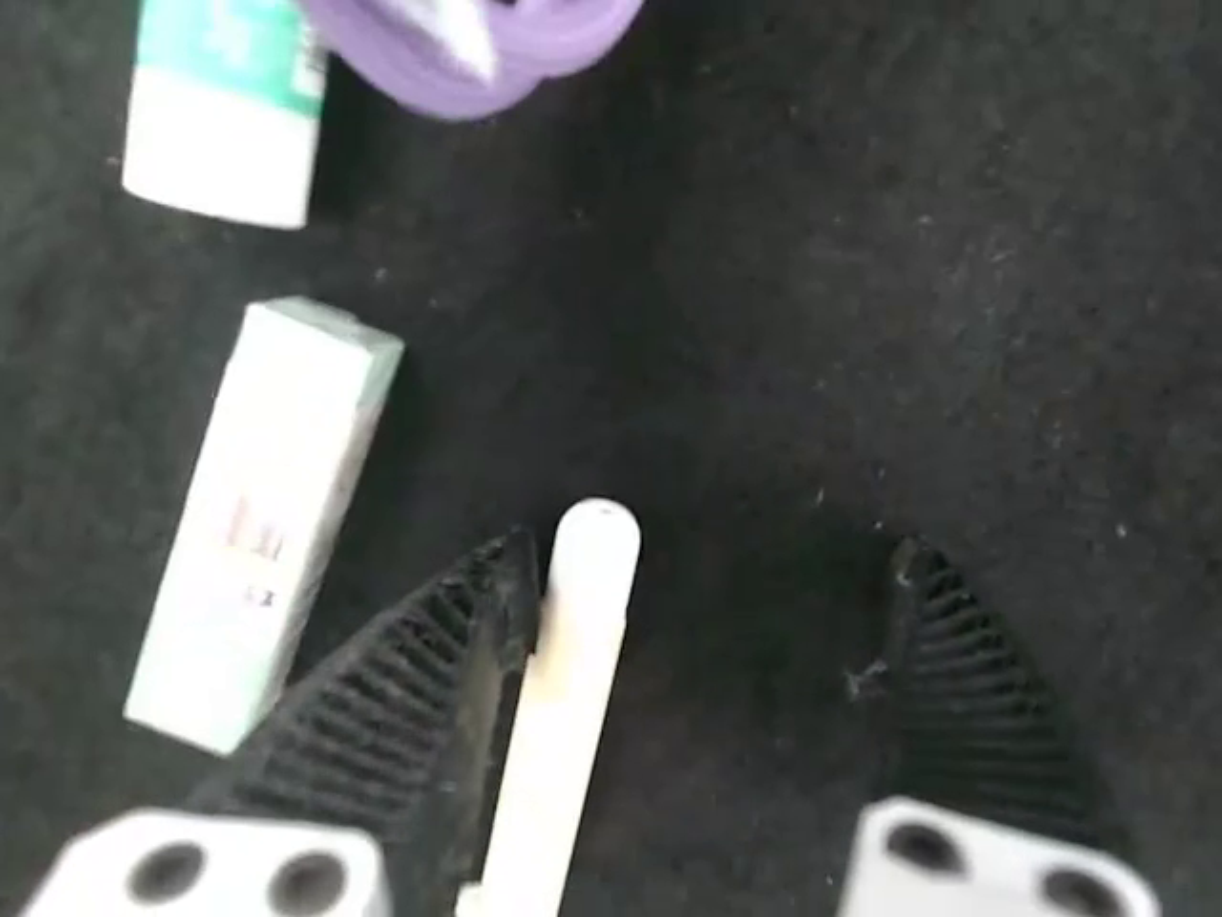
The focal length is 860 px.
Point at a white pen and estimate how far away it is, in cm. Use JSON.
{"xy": [573, 667], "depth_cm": 12.6}
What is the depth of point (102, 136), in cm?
11.5
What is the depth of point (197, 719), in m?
0.118
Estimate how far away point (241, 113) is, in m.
0.096
